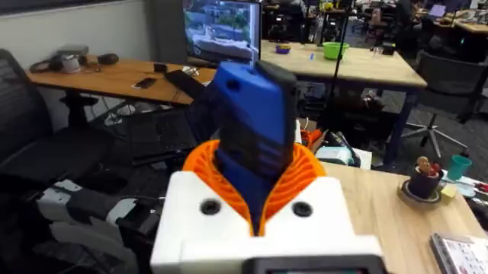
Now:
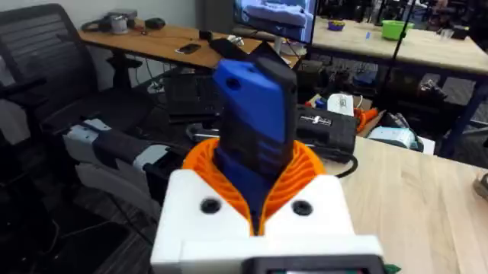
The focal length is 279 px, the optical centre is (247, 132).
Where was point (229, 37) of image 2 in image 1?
[184, 69]
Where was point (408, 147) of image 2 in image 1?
[346, 163]
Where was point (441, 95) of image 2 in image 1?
[380, 104]
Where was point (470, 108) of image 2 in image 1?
[403, 115]
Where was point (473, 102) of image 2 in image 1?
[405, 110]
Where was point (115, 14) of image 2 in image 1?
[66, 52]
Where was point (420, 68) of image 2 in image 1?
[359, 84]
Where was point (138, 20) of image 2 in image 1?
[90, 57]
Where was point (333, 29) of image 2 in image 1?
[281, 52]
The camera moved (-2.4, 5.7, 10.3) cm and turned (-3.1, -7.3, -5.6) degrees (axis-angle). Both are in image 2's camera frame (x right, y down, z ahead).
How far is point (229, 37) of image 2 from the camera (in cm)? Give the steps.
Same point in image 1: (184, 69)
Lens distortion: small
Without the rotation = (184, 69) rotated by (3.1, 7.3, 5.6) degrees = (227, 50)
Disparity in y = 50 - 37 = 13 px
Pixels from centre = 50 - 132 = -82 px
Depth = (focal length * move down - pixels from centre * move ahead) / disparity = (279 * 5.7 - (-82) * 10.3) / 13 = (1590.3 - (-844.6)) / 13 = 2434.9 / 13 = 187.3 cm
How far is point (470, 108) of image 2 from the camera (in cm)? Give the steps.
Same point in image 1: (403, 115)
Lens distortion: small
Without the rotation = (403, 115) rotated by (3.1, 7.3, 5.6) degrees = (456, 116)
Disparity in x = 456 - 470 = -14 px
Pixels from centre = 456 - 247 = 209 px
Depth = (focal length * move right - pixels from centre * move ahead) / disparity = (279 * (-2.4) - 209 * 10.3) / (-14) = (-669.6 - 2152.7) / (-14) = -2822.3 / (-14) = 201.6 cm
